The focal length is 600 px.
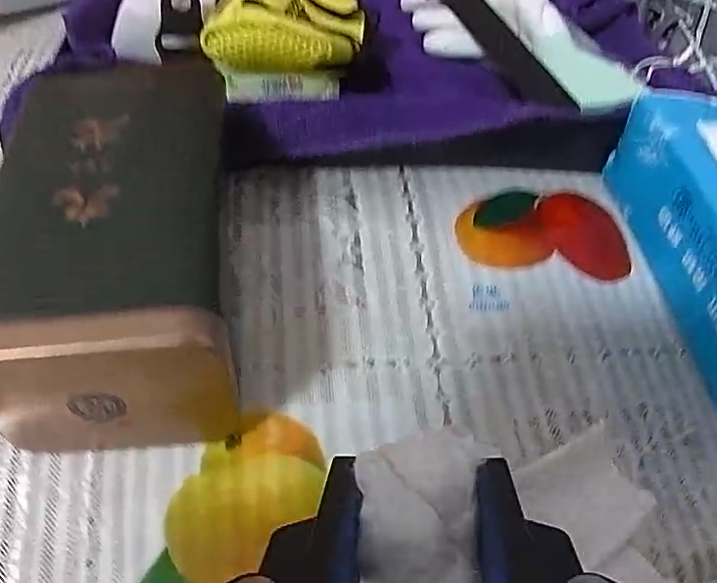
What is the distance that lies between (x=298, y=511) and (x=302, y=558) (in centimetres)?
9.4

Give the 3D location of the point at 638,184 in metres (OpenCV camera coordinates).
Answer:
(0.127, -0.051, 0.252)

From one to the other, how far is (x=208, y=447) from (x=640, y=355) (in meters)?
0.17

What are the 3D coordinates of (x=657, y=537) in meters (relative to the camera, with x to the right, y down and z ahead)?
(0.104, 0.086, 0.180)

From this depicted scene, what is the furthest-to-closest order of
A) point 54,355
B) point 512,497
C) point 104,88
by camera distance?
point 104,88
point 54,355
point 512,497

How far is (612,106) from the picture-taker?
0.816 feet

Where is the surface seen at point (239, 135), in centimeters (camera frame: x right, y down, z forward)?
(-4.9, -6.3, 23.7)

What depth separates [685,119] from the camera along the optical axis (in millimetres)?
229

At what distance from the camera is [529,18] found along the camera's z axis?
30.5cm

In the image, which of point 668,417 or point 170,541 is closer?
point 170,541

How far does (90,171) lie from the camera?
16.9cm

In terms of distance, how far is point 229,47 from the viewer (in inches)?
9.41

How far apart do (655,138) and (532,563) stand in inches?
8.30

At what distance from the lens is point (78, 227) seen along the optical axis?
6.17 inches

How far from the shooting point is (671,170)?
0.23m

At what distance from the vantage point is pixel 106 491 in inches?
6.92

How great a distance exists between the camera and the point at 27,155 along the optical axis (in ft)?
0.57

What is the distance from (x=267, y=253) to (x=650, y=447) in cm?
16.7

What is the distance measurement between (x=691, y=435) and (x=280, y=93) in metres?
0.22

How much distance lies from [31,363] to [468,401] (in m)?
0.14

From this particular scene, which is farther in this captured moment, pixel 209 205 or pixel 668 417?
pixel 668 417

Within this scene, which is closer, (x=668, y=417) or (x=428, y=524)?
(x=428, y=524)

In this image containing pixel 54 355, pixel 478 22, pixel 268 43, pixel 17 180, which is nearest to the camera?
pixel 54 355
